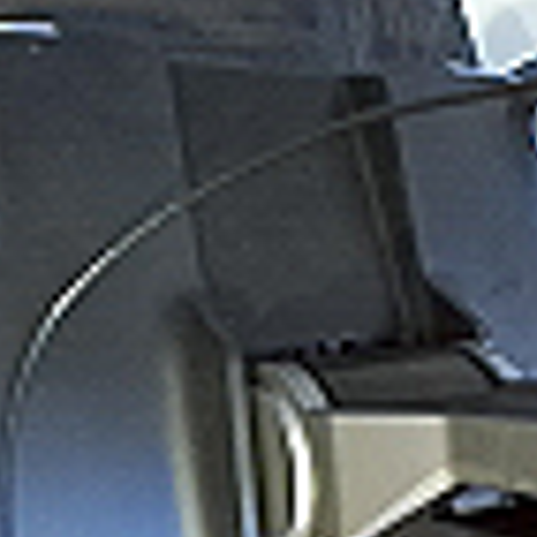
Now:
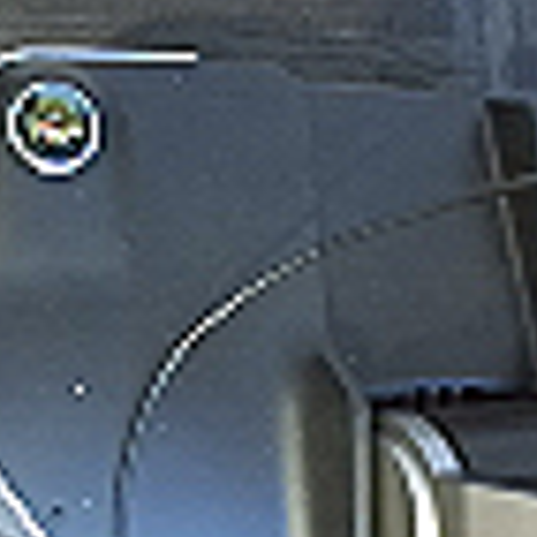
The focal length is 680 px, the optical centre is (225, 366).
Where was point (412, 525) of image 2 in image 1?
[291, 468]
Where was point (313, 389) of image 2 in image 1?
[193, 349]
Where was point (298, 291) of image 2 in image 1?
[171, 252]
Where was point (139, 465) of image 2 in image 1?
[19, 432]
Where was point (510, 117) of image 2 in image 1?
[366, 91]
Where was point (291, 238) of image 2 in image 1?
[160, 204]
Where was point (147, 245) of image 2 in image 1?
[15, 215]
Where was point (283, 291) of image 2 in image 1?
[155, 251]
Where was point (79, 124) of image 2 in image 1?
out of view
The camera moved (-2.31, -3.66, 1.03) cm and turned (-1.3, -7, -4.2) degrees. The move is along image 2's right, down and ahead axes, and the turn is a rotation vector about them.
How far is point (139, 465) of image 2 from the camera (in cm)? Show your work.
Match in image 1: (19, 432)
Lens distortion: small
Corrected for the turn = (19, 432) rotated by (1.3, 7, 4.2) degrees = (104, 403)
Shift in y = 403 − 465 = -62 px
Pixels from centre = 403 − 366 = 37 px
Depth = (focal length × move down − pixels from centre × move ahead) ÷ shift = (680 × (-3.66) − 37 × 1.03) ÷ (-62) = (-2488.8 − 38.11) ÷ (-62) = -2526.91 ÷ (-62) = 40.8 cm
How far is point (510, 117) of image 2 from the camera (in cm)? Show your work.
Match in image 1: (366, 91)
Lens distortion: small
Corrected for the turn = (366, 91) rotated by (1.3, 7, 4.2) degrees = (479, 77)
Shift in y = 77 − 117 = -40 px
Pixels from centre = 77 − 366 = -289 px
Depth = (focal length × move down − pixels from centre × move ahead) ÷ shift = (680 × (-3.66) − (-289) × 1.03) ÷ (-40) = (-2488.8 − (-297.67)) ÷ (-40) = -2191.13 ÷ (-40) = 54.8 cm
